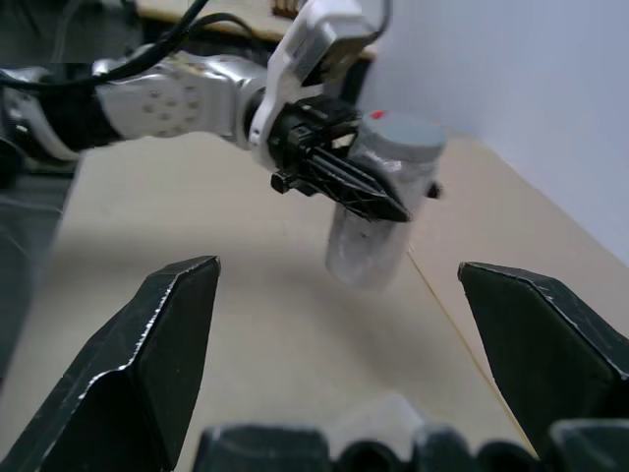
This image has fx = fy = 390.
For my depth test, please say which of the surface at (x=32, y=339) and the surface at (x=169, y=442) is the farther object. surface at (x=32, y=339)
need distance the surface at (x=83, y=147) to the jar at (x=368, y=246)
I need it in cm. Round it. 23
